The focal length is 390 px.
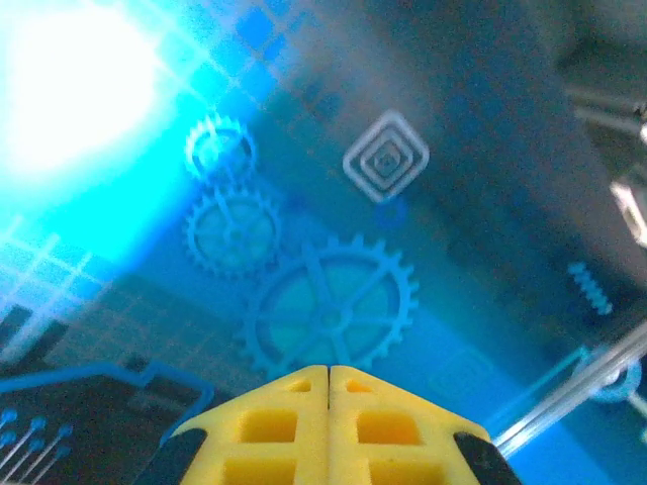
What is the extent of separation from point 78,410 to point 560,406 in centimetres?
92.0

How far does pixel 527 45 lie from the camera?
1.496 ft

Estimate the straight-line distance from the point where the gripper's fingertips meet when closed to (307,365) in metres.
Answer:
0.559

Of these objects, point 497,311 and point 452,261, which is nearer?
point 452,261

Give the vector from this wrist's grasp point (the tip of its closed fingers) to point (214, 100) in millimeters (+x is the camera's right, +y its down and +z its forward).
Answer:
(-112, -179, 307)

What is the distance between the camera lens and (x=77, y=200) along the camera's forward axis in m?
0.412

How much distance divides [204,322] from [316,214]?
214mm

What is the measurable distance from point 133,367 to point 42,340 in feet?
0.377

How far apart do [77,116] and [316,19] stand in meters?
0.251

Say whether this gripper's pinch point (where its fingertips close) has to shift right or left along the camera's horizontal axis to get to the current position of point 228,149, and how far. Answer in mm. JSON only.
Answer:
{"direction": "left", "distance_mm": 104}

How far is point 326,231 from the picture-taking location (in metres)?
0.514

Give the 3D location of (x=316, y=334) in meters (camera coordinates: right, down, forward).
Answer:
(-0.010, 0.142, 0.602)

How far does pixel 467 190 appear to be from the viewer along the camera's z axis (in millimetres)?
540

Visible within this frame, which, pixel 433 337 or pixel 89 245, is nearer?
pixel 89 245

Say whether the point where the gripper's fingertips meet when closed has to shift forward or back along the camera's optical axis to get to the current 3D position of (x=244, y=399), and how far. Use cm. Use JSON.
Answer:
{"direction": "back", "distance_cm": 2.0}

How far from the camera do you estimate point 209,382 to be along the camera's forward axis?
1.932 feet

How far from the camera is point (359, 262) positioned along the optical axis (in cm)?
55.4

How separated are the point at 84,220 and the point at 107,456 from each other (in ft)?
1.321

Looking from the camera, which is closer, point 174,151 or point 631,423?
point 174,151

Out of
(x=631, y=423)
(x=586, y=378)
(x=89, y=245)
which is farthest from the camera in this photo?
(x=586, y=378)

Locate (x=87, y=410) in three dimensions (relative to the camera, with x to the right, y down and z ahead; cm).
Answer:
(-33.3, 23.8, 55.0)

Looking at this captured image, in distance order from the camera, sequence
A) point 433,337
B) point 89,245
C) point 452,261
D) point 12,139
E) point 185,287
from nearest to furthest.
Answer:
point 12,139
point 89,245
point 185,287
point 452,261
point 433,337

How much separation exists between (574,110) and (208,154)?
476 mm

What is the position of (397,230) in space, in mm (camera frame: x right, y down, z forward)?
(103, -15, 544)

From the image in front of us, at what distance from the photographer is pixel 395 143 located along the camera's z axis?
0.476 meters

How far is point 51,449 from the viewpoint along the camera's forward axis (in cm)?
56.3

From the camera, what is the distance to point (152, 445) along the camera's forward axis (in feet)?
2.025
